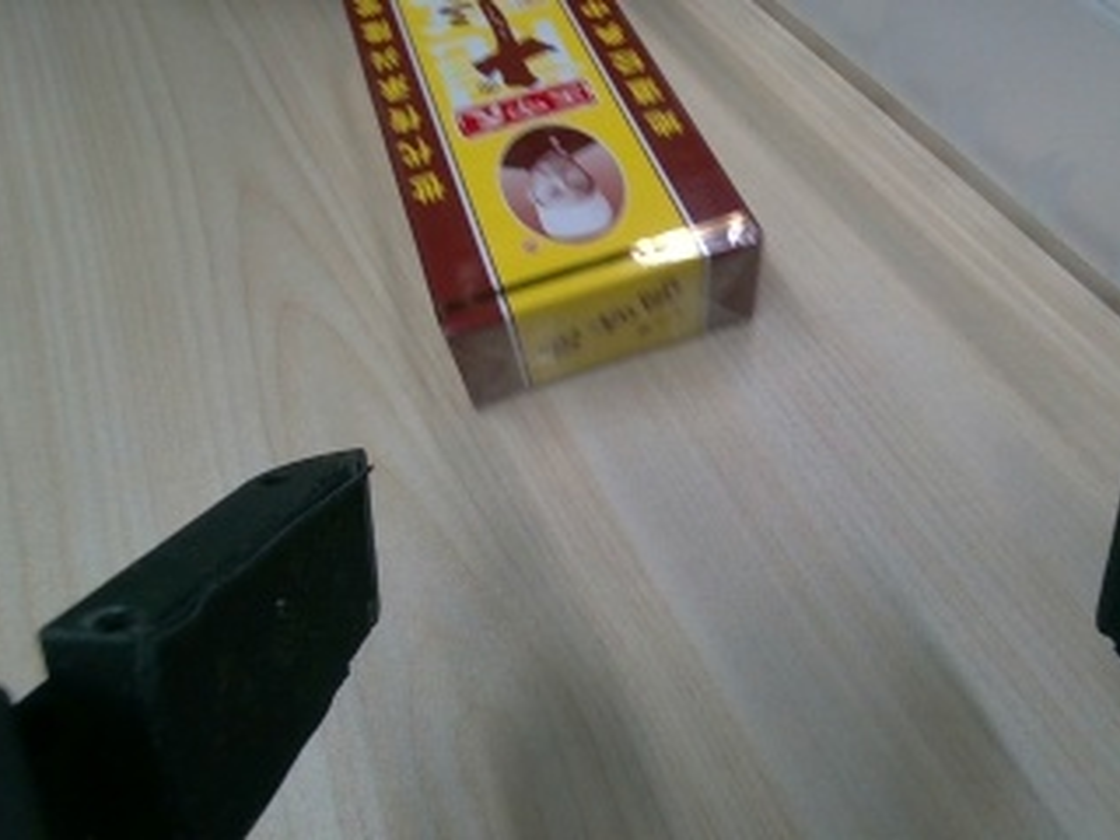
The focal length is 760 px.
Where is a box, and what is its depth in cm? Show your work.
Location: (586, 232)
Endpoints: (403, 205), (687, 117)
Span in the image = √((687 − 403)² + (205 − 117)²) = 297 px
Actual span ≈ 5.6 cm
Distance from the camera = focal length × actual span ÷ span in the image = 760 × 5.6 ÷ 297 = 14.3 cm
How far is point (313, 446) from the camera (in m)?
0.143
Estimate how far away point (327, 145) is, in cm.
18.6
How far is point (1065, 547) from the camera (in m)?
0.129
